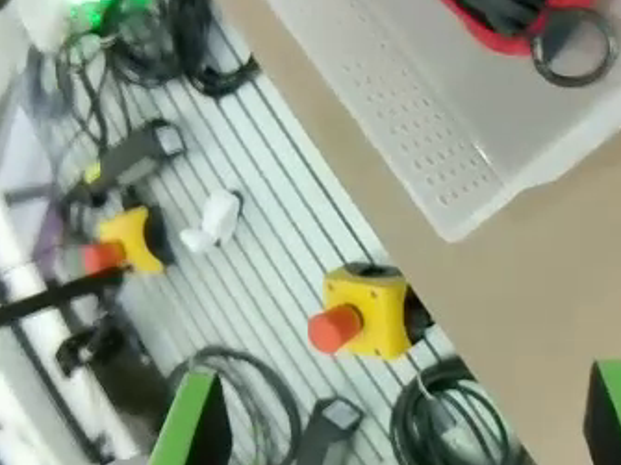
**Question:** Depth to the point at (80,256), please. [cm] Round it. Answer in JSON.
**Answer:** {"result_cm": 93}

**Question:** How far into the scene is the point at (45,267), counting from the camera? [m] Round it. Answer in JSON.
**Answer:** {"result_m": 0.98}

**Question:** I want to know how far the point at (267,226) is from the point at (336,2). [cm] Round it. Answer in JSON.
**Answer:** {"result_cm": 36}

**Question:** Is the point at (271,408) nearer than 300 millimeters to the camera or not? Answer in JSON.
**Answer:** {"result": false}

